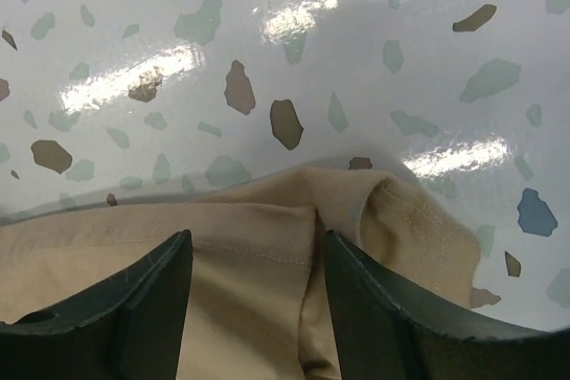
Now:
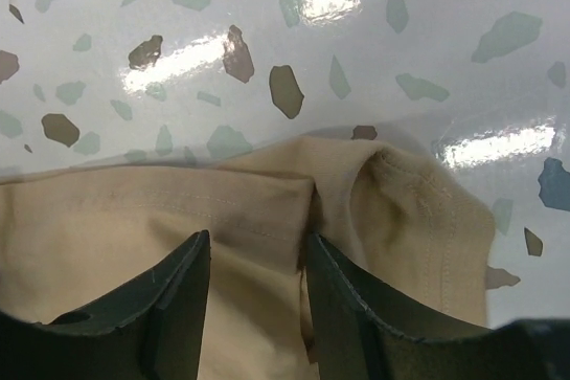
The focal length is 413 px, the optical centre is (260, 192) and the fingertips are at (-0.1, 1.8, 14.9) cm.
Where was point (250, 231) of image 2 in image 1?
[253, 256]
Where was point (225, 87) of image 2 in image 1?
[226, 118]
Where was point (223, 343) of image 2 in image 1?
[222, 370]
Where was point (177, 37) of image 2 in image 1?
[179, 69]
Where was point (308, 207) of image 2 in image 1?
[313, 233]
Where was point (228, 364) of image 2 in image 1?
out of view
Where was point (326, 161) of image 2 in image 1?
[330, 190]
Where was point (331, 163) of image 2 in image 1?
[335, 192]
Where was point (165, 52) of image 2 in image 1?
[166, 83]
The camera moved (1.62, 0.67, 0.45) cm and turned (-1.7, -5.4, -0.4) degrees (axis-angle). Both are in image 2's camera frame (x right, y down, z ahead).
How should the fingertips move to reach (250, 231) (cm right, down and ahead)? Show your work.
Same point in image 1: (253, 256)
Lens distortion: small
Corrected for the turn = (253, 256) rotated by (1.7, 5.4, 0.4) degrees = (292, 244)
Parallax in x = 292 - 250 = 42 px
Pixels from centre = 292 - 260 = 32 px
Depth = (focal length * move right - pixels from centre * move ahead) / parallax = (413 * 1.62 - 32 * 0.45) / 42 = (669.06 - 14.4) / 42 = 654.66 / 42 = 15.6 cm
Right of the camera = (x - centre x) * depth / focal length = (250 - 260) * 15.6 / 413 = -0.4 cm
Down from the camera = (y - centre y) * depth / focal length = (231 - 192) * 15.6 / 413 = 1.5 cm
Offset = (right, down, depth) - fingertips = (-0.4, 1.5, 15.6) - (-0.1, 1.8, 14.9) = (-0.3, -0.3, 0.7) cm
Between the fingers? maybe
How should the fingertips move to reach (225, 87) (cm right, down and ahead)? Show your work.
Same point in image 1: (226, 118)
Lens distortion: small
Corrected for the turn = (226, 118) rotated by (1.7, 5.4, 0.4) degrees = (265, 105)
Parallax in x = 265 - 225 = 40 px
Pixels from centre = 265 - 260 = 5 px
Depth = (focal length * move right - pixels from centre * move ahead) / parallax = (413 * 1.62 - 5 * 0.45) / 40 = (669.06 - 2.25) / 40 = 666.81 / 40 = 16.7 cm
Right of the camera = (x - centre x) * depth / focal length = (225 - 260) * 16.7 / 413 = -1.4 cm
Down from the camera = (y - centre y) * depth / focal length = (87 - 192) * 16.7 / 413 = -4.2 cm
Offset = (right, down, depth) - fingertips = (-1.4, -4.2, 16.7) - (-0.1, 1.8, 14.9) = (-1.3, -6.0, 1.8) cm
Between the fingers? no
